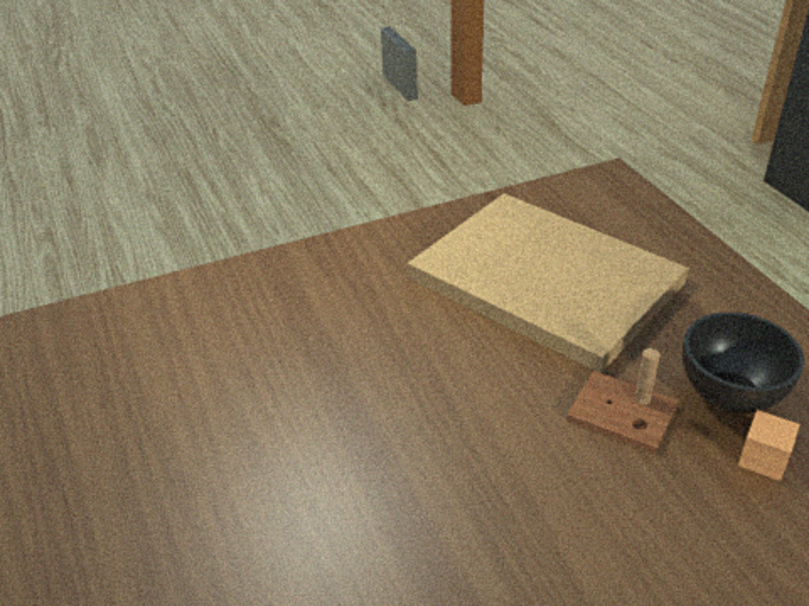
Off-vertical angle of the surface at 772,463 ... 0°
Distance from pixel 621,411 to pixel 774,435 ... 13.0cm
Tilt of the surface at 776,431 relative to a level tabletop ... 0°
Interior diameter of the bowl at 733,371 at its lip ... 9.6cm
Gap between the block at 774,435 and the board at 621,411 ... 6.7cm
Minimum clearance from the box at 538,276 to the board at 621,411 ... 0.7cm
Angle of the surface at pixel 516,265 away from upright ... 90°
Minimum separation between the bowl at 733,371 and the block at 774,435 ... 0.6cm
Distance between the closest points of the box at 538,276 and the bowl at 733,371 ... 6.0cm
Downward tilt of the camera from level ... 39°
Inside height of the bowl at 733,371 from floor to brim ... 5.1cm
